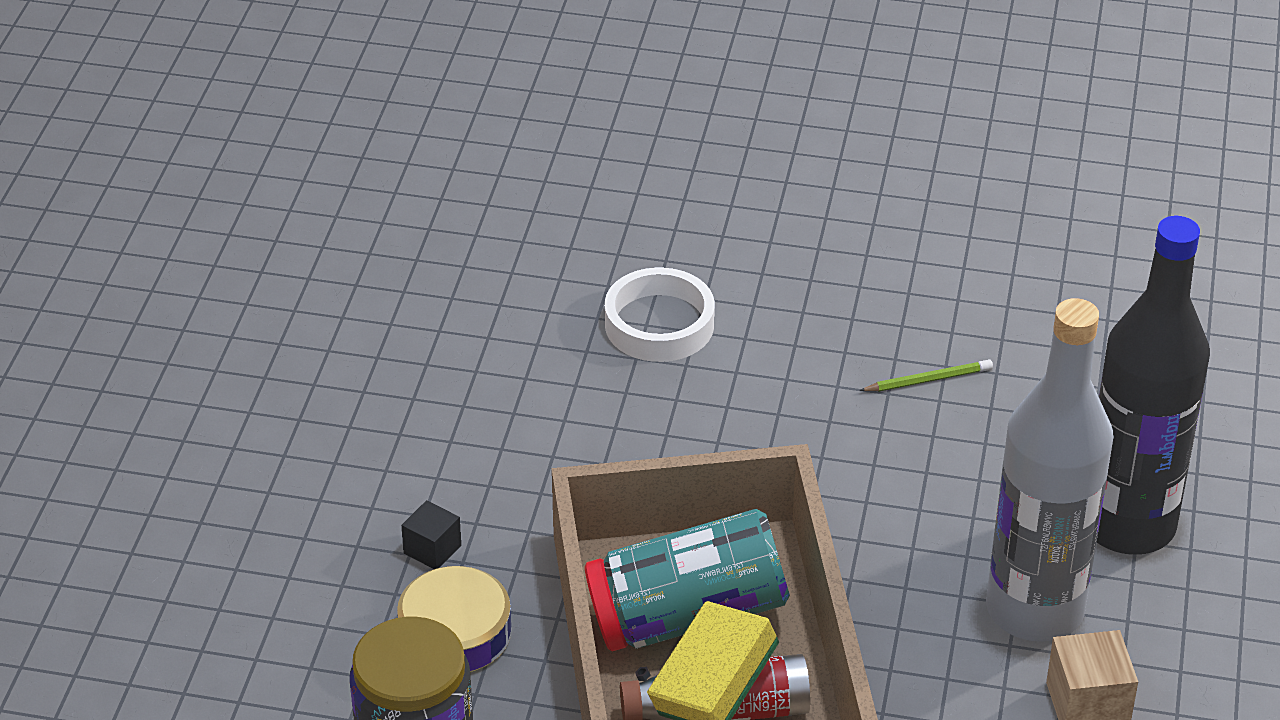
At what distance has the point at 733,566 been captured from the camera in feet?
6.758

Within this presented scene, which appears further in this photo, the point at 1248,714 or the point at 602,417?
the point at 602,417

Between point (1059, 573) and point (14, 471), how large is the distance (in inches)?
32.99

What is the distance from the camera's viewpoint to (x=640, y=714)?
203.6 centimetres

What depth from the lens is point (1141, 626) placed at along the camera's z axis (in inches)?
84.07

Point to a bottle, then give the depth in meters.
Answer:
(1052, 490), 2.014 meters

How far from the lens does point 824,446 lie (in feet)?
7.475

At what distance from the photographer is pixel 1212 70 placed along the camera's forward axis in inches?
104.31

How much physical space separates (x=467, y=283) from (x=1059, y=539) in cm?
62.4

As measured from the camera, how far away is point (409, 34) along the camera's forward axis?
8.828 feet

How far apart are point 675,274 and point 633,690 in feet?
1.573

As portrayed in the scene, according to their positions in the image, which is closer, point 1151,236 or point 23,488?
point 23,488

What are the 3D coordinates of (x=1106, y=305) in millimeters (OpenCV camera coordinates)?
(401, -47, 2405)

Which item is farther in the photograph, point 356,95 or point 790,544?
point 356,95

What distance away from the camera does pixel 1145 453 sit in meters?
2.115

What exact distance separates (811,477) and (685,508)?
108 mm

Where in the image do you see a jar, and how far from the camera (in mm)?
(410, 673), 1931 mm

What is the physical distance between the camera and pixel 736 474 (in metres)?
2.170

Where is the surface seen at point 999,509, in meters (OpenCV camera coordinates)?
(0.266, 0.111, 2.075)
